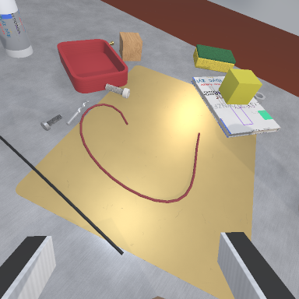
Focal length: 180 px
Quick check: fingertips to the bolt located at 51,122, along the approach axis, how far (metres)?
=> About 0.214 m along the axis.
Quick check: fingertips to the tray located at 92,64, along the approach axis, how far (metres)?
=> About 0.367 m along the axis.
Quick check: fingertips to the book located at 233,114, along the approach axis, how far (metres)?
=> About 0.285 m along the axis.
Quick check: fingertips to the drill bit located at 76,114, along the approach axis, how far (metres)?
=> About 0.240 m along the axis.
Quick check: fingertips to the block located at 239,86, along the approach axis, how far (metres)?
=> About 0.281 m along the axis.
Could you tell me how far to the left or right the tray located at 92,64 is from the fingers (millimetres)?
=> About 111 mm to the left, I think.
